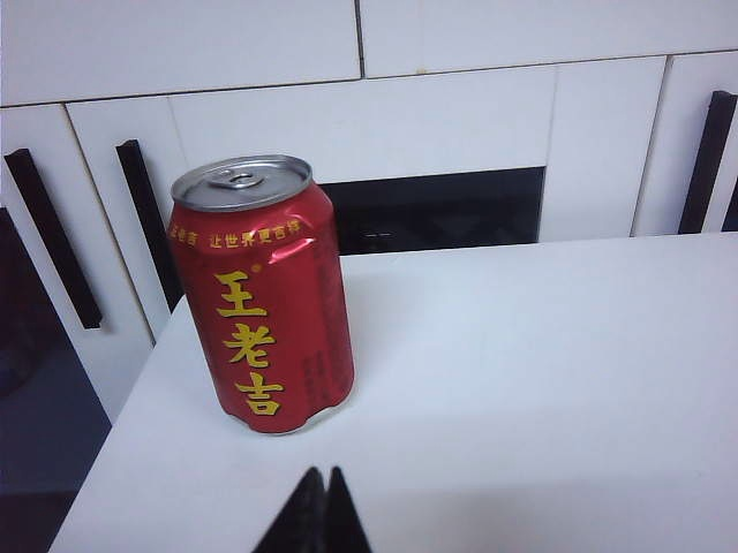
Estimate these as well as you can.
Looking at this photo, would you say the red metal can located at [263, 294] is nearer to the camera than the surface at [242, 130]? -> yes
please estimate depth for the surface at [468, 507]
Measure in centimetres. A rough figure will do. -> 20
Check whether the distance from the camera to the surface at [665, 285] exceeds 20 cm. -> yes
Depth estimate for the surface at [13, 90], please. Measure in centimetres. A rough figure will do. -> 34
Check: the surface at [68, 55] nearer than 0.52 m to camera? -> yes
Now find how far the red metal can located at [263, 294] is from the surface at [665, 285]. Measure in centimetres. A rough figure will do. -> 25
